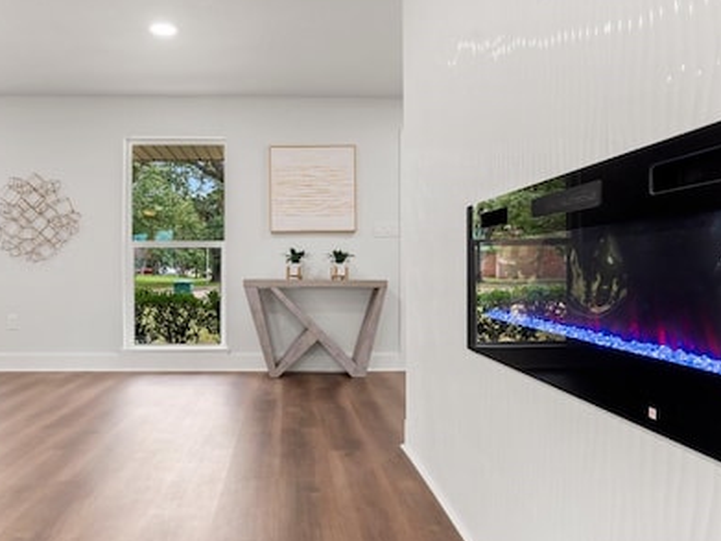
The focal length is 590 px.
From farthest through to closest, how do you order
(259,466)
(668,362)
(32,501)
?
(259,466)
(32,501)
(668,362)

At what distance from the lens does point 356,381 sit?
502 centimetres

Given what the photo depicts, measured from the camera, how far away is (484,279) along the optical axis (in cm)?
185

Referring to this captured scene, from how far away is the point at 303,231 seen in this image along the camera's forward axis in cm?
536

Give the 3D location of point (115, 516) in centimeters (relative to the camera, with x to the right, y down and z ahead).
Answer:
(-93, 93, 215)

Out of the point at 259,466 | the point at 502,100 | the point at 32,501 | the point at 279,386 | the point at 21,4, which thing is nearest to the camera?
the point at 502,100

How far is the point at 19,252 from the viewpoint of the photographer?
5077mm

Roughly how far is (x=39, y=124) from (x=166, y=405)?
119 inches

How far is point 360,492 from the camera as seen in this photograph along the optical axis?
2.47 meters

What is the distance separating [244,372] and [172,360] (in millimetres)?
674

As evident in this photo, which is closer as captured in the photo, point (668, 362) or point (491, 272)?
point (668, 362)

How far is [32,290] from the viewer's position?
5095mm

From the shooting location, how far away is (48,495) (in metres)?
2.31

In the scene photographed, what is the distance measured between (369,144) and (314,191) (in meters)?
0.67

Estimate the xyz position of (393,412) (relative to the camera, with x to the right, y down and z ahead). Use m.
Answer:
(0.20, 0.93, 3.91)

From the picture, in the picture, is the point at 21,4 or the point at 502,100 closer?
the point at 502,100

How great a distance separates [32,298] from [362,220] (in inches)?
122

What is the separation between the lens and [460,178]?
6.97 feet

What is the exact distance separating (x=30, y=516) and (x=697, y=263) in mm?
2308

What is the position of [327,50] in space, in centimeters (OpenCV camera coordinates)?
(-25, -159, 425)

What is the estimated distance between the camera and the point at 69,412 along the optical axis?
12.1 ft

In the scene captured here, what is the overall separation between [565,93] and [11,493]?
2.51 m

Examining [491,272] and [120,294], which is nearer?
[491,272]
